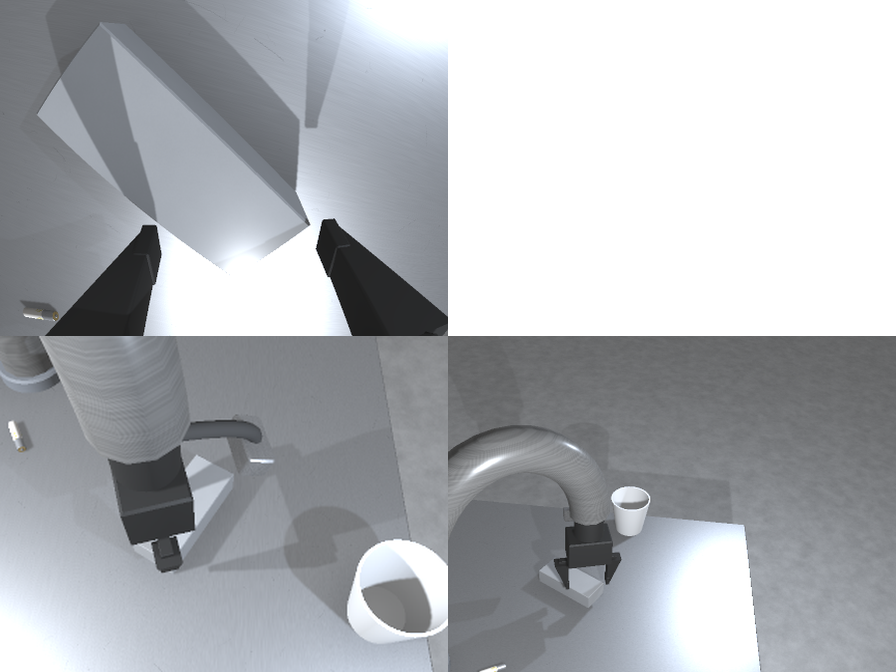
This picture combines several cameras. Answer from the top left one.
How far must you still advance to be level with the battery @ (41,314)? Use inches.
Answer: 1.3 inches.
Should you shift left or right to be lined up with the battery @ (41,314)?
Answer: Left.
